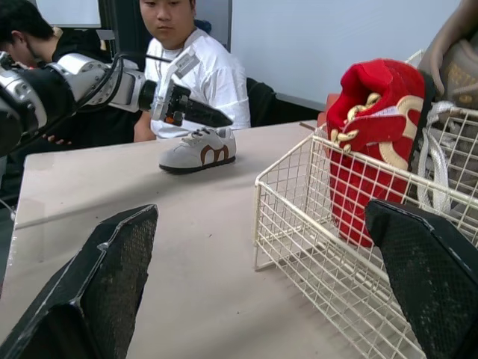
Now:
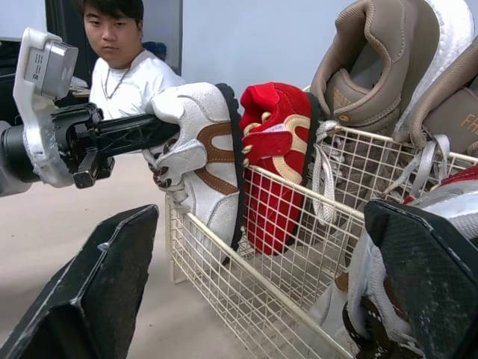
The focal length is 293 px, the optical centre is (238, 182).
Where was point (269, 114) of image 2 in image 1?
[377, 96]
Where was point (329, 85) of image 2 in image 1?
[445, 60]
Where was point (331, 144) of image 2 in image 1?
[444, 129]
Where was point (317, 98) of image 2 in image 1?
[430, 76]
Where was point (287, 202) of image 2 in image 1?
[395, 193]
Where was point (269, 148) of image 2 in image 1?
[378, 134]
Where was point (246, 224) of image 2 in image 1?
[337, 214]
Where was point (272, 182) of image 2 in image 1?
[378, 171]
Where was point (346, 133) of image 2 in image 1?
[466, 116]
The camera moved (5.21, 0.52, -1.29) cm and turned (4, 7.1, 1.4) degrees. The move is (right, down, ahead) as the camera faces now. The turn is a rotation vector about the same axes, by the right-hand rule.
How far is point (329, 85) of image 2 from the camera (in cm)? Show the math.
Same point in image 1: (445, 60)
Lens distortion: too large to triangulate
Estimated depth ≈ 27.4 cm
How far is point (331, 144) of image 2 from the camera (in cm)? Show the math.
Same point in image 1: (444, 129)
Lens distortion: too large to triangulate
Estimated depth ≈ 27.6 cm
